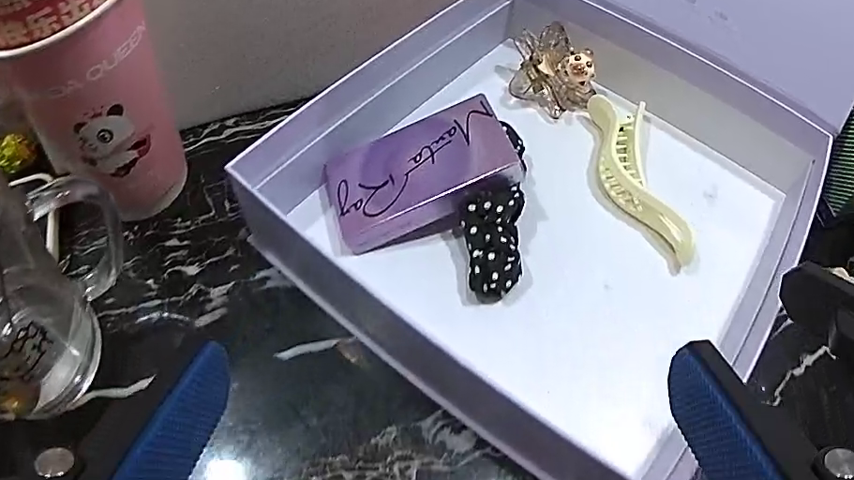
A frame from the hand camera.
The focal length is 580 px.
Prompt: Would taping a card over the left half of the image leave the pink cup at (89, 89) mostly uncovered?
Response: No

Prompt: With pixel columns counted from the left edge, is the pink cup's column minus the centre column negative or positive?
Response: Negative

